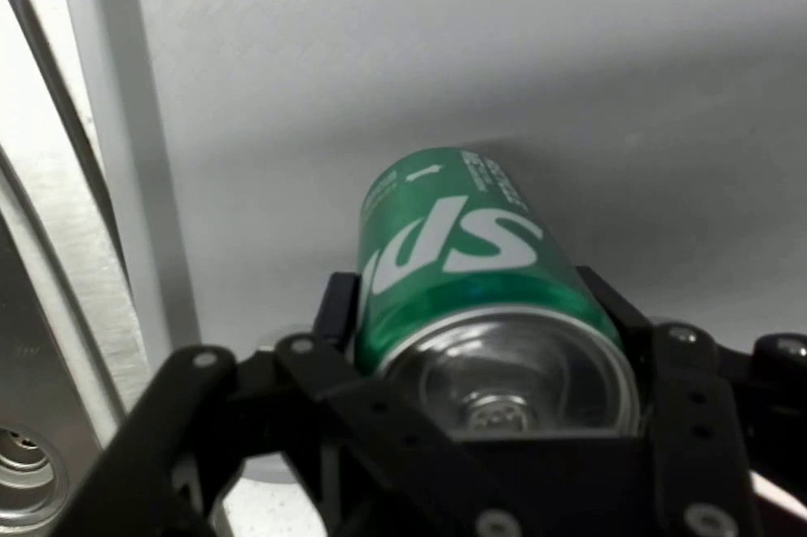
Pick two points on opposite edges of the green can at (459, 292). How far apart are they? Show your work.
True size ≈ 5.3 cm
Edge pixels: (361, 292), (589, 292)
Apparent size = 589 − 361 = 228 px
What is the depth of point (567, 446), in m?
0.09
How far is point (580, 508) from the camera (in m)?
0.08
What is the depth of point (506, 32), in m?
0.22
